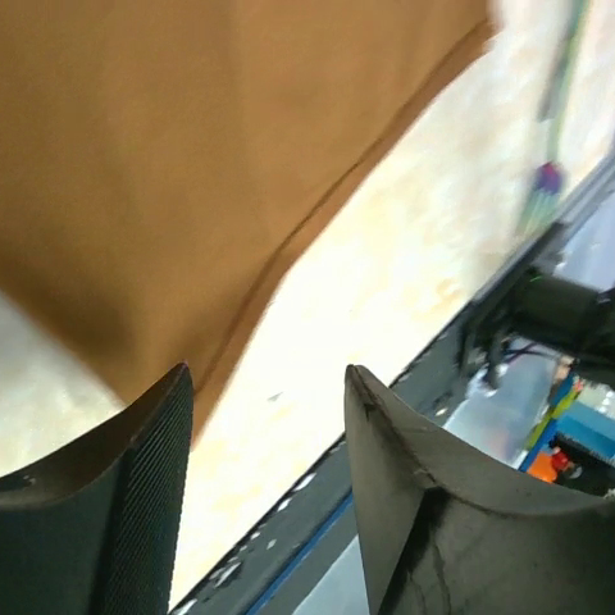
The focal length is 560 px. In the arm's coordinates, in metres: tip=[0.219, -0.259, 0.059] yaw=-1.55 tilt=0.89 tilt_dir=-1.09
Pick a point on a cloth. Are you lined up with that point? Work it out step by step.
Cloth: at (130, 144)
Going straight down, the gripper lands at: (159, 318)
Offset right in the picture ≈ -0.004 m
Offset up in the picture ≈ 0.056 m
Picture right, in the arm's axes = (cos(yaw), sin(yaw)) = (cos(-1.55), sin(-1.55)) = (0.021, -1.000)
Picture up, in the arm's axes = (-sin(yaw), cos(yaw)) = (1.000, 0.021)
Move = offset right × picture right + offset up × picture up = -0.004 × (0.021, -1.000) + 0.056 × (1.000, 0.021) = (0.056, 0.005) m
Goal = tip + move = (0.219, -0.259) + (0.056, 0.005) = (0.275, -0.254) m
Length of the move = √(0.056² + 0.005²) = 0.056 m
Lined up (within 0.02 m)? 0.056 ≥ 0.02, so no
